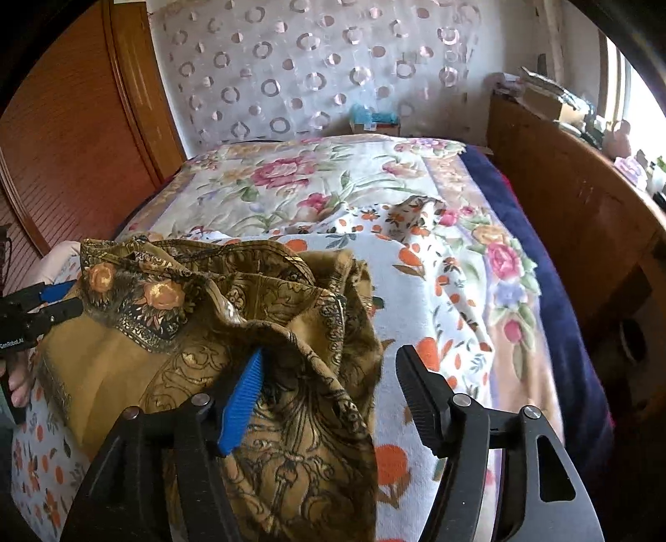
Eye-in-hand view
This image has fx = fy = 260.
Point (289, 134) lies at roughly 147.7 centimetres from the camera.
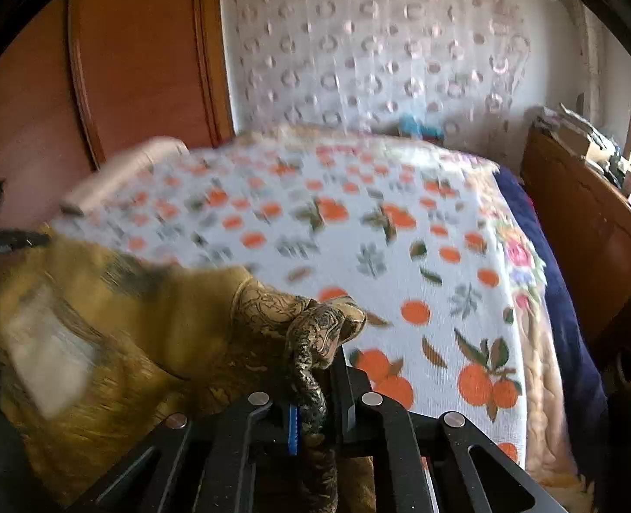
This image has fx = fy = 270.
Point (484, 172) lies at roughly 97.5 centimetres from the camera.
